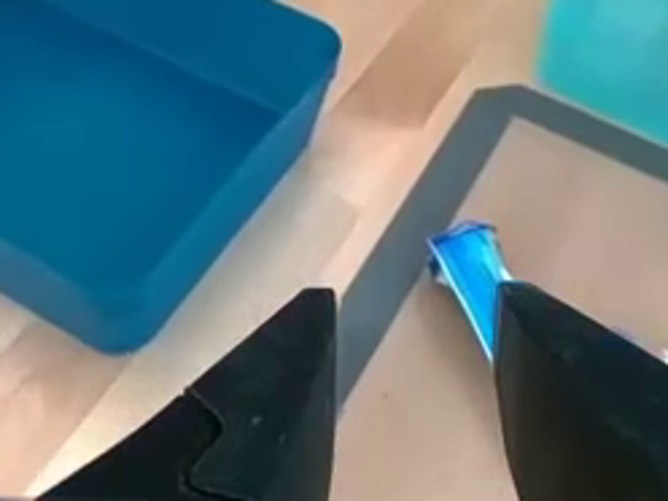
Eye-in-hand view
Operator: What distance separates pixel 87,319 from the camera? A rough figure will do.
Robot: about 36 cm
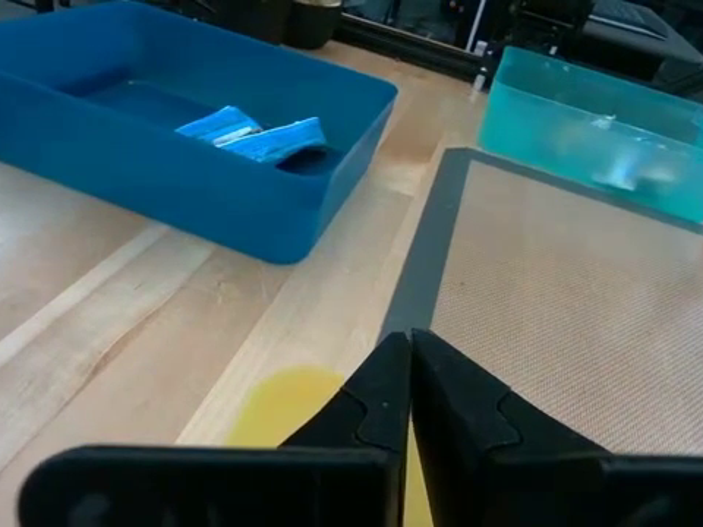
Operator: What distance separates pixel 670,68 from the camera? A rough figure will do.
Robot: about 86 cm
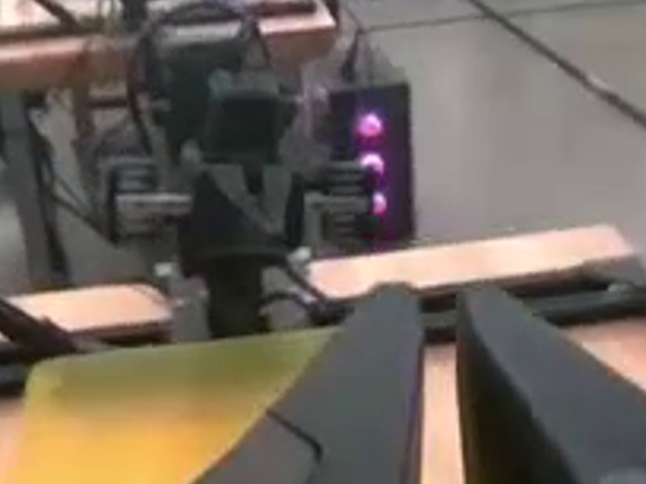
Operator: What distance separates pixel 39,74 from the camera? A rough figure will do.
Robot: about 189 cm
